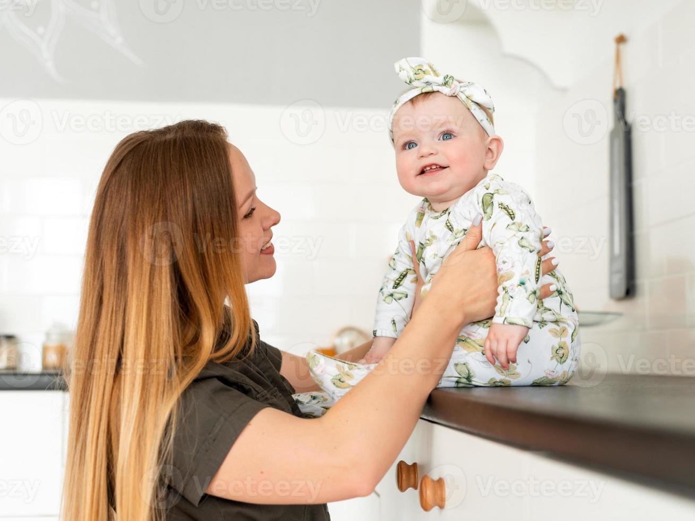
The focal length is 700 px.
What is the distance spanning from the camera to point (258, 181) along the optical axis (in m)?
2.08

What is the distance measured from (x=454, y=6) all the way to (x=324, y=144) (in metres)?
0.55

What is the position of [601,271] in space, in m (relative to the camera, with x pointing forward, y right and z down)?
(1.74, 0.63, 0.03)

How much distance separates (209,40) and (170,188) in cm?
141

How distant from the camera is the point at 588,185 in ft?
5.98

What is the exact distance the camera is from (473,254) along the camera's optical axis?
90cm

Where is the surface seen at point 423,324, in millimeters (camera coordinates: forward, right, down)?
(781, 84, 72)

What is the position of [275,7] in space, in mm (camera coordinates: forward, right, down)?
(2130, -222, -774)

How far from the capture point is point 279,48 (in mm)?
2123

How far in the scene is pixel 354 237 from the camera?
2098 millimetres

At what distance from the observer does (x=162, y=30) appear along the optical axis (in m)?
2.10

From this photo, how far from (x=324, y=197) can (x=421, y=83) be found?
1.09 m

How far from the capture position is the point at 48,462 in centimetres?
156

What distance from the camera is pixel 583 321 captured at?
1.52 m

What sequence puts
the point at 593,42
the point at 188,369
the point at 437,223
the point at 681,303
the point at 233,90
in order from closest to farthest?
the point at 188,369, the point at 437,223, the point at 681,303, the point at 593,42, the point at 233,90

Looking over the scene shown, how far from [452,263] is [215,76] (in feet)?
4.70

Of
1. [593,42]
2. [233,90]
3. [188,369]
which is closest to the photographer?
[188,369]

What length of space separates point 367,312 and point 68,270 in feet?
2.91

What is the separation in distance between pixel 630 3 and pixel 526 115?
54 centimetres

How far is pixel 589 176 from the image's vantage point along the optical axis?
71.5 inches

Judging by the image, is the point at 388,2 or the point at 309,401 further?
the point at 388,2

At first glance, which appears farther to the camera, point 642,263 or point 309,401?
point 642,263

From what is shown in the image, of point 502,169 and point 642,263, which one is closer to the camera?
point 642,263
